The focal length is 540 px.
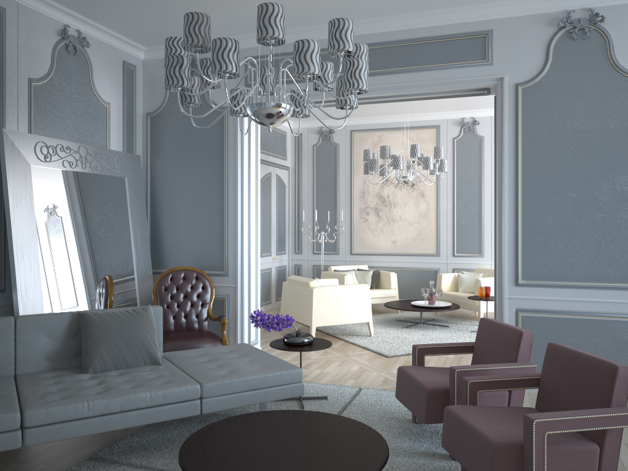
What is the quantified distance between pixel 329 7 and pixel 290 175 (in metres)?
4.52

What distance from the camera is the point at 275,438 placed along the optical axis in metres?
2.38

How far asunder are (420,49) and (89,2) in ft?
7.90

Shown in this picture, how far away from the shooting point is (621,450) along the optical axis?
2.83 m

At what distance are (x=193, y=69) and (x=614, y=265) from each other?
3.63m

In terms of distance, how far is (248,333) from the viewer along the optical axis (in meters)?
4.64

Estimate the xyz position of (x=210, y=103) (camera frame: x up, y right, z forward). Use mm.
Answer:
(1053, -892, 4667)

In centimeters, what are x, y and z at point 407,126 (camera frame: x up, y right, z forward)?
(143, 133, 776)

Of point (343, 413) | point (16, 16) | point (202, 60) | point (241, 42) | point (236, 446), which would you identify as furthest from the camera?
point (241, 42)

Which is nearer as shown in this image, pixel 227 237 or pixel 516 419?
pixel 516 419

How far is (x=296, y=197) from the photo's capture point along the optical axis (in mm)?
8297

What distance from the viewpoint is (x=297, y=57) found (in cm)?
222

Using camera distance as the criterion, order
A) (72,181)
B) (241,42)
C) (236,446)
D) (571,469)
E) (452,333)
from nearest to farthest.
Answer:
(571,469) → (236,446) → (72,181) → (241,42) → (452,333)

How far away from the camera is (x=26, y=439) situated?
2.34 m

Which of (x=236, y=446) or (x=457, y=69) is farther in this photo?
(x=457, y=69)

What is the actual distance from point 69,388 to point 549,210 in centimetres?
319

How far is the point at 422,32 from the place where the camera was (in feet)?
13.4

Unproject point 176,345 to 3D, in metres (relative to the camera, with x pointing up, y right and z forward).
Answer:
(-0.88, -1.01, 4.01)

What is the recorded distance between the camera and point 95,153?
4239 mm

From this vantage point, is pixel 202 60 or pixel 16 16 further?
pixel 16 16

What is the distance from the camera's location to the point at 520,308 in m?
3.87

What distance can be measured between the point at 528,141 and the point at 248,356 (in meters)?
2.42

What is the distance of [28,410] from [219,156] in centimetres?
271
